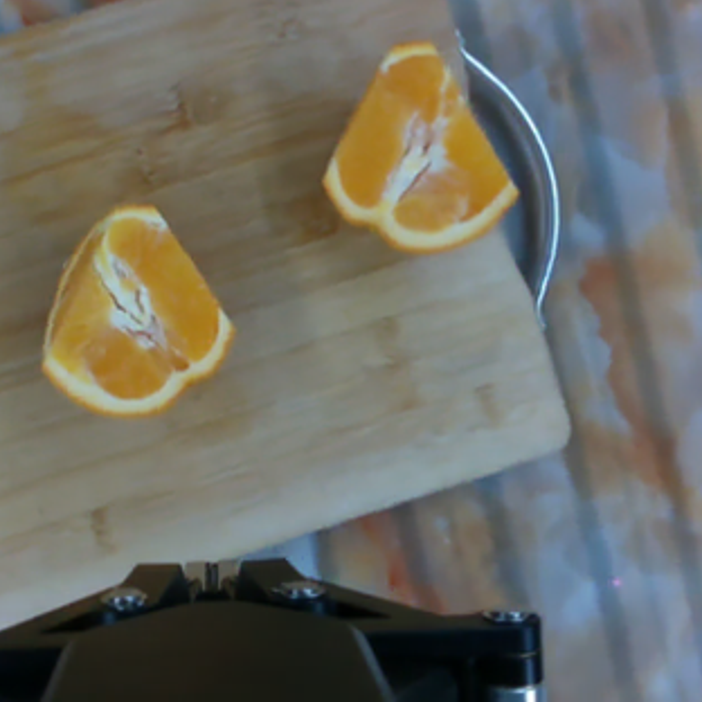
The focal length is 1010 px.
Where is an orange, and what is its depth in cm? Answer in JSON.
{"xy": [417, 181], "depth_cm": 39.6}
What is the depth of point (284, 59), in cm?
42.4
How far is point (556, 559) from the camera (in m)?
0.46
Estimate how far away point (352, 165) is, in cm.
39.7
